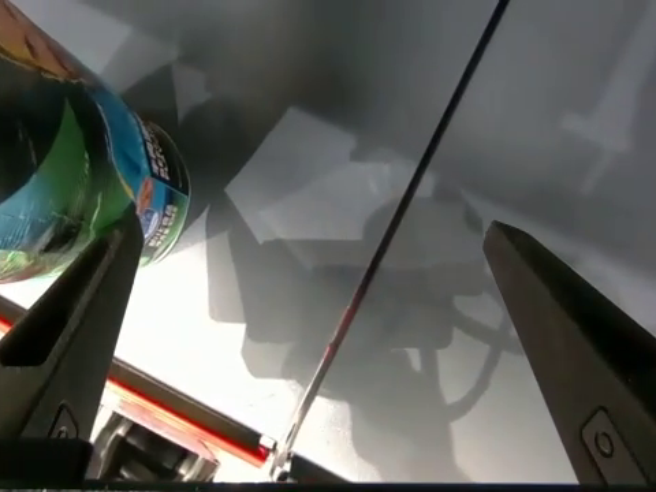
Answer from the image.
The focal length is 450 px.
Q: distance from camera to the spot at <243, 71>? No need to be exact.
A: ~194 mm
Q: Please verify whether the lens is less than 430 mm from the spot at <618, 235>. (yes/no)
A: Yes
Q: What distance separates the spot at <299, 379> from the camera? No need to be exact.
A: ~183 mm
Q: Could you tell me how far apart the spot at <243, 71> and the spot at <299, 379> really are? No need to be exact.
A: ~133 mm
